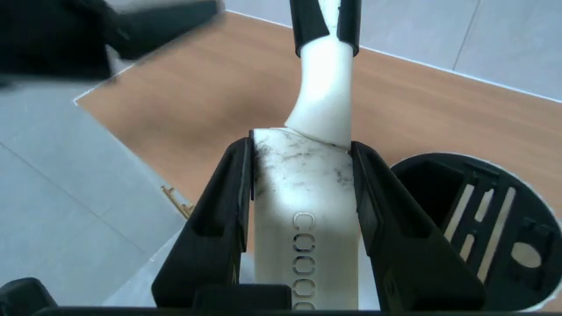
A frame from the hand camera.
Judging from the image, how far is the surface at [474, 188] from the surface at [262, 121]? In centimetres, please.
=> approx 46.9 cm
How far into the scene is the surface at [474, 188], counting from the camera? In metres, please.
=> Its depth is about 0.260 m.
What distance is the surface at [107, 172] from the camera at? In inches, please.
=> 37.5 in.
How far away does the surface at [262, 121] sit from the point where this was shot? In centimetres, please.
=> I'd say 66.2 cm.
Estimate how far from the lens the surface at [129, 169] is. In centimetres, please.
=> Looks like 100.4 cm.
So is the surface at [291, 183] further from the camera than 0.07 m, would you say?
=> yes
